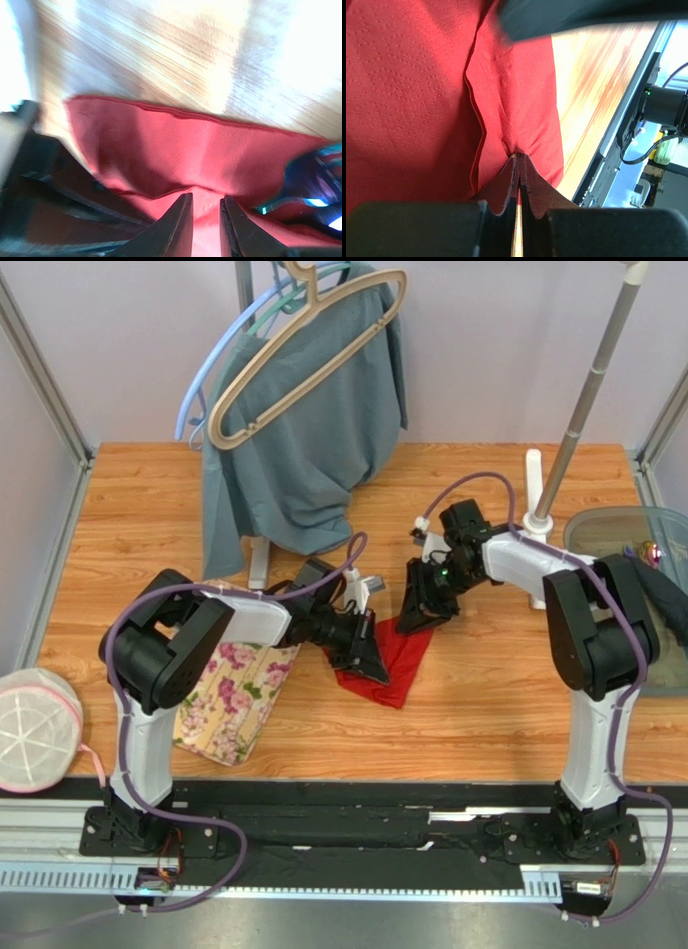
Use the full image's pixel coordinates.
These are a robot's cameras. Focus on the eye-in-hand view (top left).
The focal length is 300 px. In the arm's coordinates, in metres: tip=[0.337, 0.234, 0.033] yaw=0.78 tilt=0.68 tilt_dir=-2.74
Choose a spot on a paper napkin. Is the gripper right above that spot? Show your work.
Paper napkin: pixel (192, 150)
Where the gripper would land: (222, 184)
Error right in the picture ≈ -0.021 m
Error up in the picture ≈ 0.013 m
Picture right, in the arm's axes = (cos(yaw), sin(yaw)) = (cos(0.78), sin(0.78)) = (0.711, 0.703)
Picture up, in the arm's axes = (-sin(yaw), cos(yaw)) = (-0.703, 0.711)
Move = error right × picture right + error up × picture up = -0.021 × (0.711, 0.703) + 0.013 × (-0.703, 0.711) = (-0.024, -0.006) m
Target = tip + move = (0.337, 0.234) + (-0.024, -0.006) = (0.313, 0.228) m
Distance to move = √((-0.024)² + (-0.006)²) = 0.025 m
Lined up (within 0.02 m)? 0.025 ≥ 0.02, so no
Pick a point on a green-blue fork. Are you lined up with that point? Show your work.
Green-blue fork: pixel (305, 177)
Where the gripper would land: (222, 184)
Error right in the picture ≈ 0.042 m
Error up in the picture ≈ 0.025 m
Picture right, in the arm's axes = (cos(yaw), sin(yaw)) = (cos(0.78), sin(0.78)) = (0.711, 0.703)
Picture up, in the arm's axes = (-sin(yaw), cos(yaw)) = (-0.703, 0.711)
Move = error right × picture right + error up × picture up = 0.042 × (0.711, 0.703) + 0.025 × (-0.703, 0.711) = (0.012, 0.047) m
Target = tip + move = (0.337, 0.234) + (0.012, 0.047) = (0.349, 0.281) m
Distance to move = √(0.012² + 0.047²) = 0.049 m
Lined up (within 0.02 m)? 0.049 ≥ 0.02, so no
